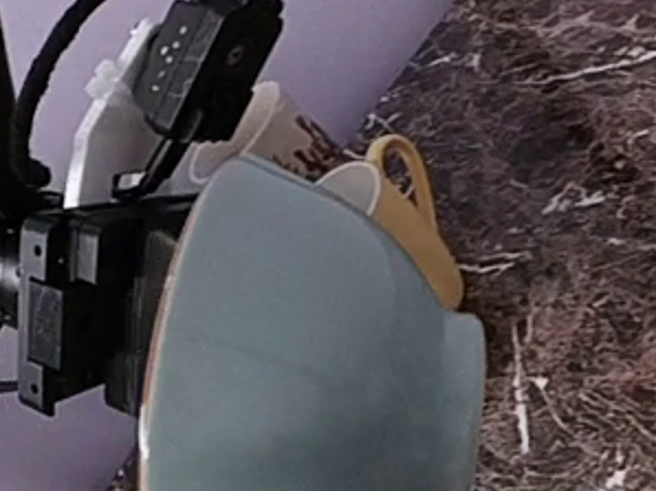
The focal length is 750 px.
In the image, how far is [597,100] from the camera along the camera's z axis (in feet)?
1.619

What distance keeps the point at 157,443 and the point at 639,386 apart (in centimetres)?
28.9

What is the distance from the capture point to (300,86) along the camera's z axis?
731mm

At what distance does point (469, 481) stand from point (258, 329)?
0.059 meters

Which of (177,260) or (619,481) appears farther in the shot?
(619,481)

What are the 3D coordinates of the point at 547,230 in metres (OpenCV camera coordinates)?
(0.137, -0.010, 0.459)

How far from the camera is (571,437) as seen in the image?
359mm

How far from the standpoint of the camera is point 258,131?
0.500 m

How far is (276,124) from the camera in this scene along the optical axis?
503 mm

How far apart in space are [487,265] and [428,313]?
331 mm

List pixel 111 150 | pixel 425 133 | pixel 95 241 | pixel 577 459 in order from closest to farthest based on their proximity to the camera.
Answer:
pixel 95 241
pixel 111 150
pixel 577 459
pixel 425 133

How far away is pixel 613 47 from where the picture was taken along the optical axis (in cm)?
51.6

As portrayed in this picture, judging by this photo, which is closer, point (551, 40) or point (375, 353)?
point (375, 353)

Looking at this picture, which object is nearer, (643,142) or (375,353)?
(375,353)

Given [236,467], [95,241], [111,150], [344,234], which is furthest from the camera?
[111,150]

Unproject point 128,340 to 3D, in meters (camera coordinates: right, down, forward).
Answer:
(-0.063, 0.030, 0.233)

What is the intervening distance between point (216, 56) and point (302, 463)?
0.138 metres

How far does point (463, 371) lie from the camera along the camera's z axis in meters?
0.155

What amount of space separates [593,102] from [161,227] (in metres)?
0.367

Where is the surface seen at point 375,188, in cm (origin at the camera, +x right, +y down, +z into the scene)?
(2.7, -3.2, 42.7)

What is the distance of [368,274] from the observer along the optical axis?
0.152 meters

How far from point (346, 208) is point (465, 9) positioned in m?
0.597

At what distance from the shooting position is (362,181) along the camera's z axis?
44.1 centimetres
